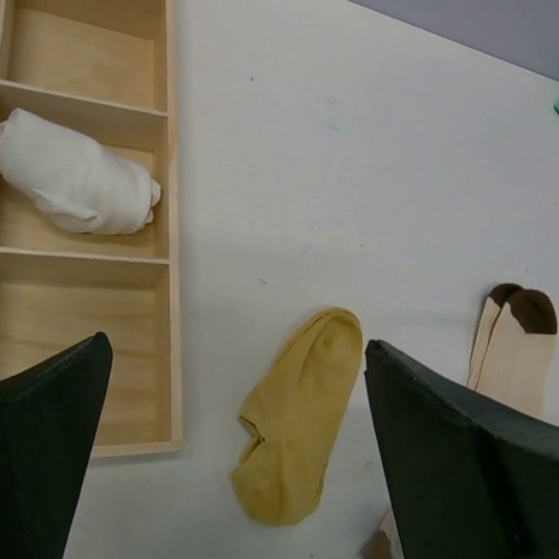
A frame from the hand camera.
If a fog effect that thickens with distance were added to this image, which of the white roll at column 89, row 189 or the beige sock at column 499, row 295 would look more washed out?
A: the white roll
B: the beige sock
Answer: B
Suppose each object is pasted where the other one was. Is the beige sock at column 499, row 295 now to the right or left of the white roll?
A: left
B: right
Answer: A
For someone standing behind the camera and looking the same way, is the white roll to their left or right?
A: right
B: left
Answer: B
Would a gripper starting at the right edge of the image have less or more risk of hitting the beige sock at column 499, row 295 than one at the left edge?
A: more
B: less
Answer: A
